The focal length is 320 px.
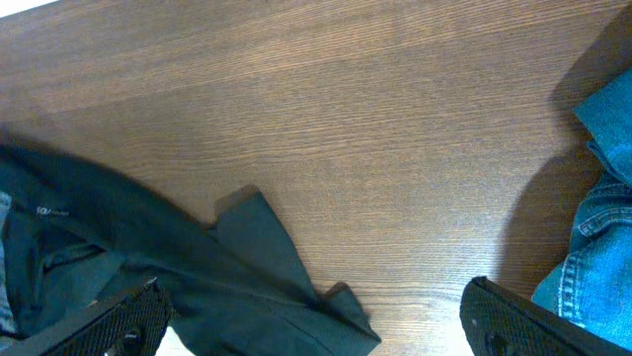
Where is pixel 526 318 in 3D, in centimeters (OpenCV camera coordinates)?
(4.6, 3.0, 6.8)

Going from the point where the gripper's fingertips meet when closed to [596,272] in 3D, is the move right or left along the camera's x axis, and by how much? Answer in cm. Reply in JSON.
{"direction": "right", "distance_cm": 22.2}

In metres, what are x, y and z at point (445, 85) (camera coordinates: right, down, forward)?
(0.135, -0.093, 0.324)

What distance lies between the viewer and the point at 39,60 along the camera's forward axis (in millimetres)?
455

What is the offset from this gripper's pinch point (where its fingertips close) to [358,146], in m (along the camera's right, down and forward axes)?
(0.050, -0.067, 0.255)

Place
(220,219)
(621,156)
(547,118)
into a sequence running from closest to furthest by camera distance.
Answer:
(621,156) → (547,118) → (220,219)

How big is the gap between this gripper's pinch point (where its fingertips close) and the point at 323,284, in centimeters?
28.8

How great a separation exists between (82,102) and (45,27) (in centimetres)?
12.2

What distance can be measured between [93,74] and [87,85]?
18mm

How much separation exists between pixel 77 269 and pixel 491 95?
550 millimetres

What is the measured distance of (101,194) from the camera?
1.398 ft

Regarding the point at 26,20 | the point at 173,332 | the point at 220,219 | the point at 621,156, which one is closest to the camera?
the point at 621,156

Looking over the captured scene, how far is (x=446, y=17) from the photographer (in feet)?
1.05

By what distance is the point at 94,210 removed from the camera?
1.397ft

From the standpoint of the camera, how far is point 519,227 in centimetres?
31.4

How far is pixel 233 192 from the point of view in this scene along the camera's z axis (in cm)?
39.1

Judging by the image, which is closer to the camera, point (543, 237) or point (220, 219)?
point (543, 237)

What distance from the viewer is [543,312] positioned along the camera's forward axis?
7.0cm

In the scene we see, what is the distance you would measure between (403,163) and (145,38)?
359mm

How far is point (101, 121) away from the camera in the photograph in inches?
17.11

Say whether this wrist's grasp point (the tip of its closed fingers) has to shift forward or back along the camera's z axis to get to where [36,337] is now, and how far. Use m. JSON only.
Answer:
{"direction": "back", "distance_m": 0.036}

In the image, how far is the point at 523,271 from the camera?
1.035 ft

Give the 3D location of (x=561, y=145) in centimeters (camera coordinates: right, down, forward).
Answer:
(23.6, -2.9, 30.2)

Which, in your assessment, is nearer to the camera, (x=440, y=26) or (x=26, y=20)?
(x=440, y=26)

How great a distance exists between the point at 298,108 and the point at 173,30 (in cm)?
19.4

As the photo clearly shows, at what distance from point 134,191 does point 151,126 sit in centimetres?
8.9

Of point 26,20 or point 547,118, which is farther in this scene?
point 26,20
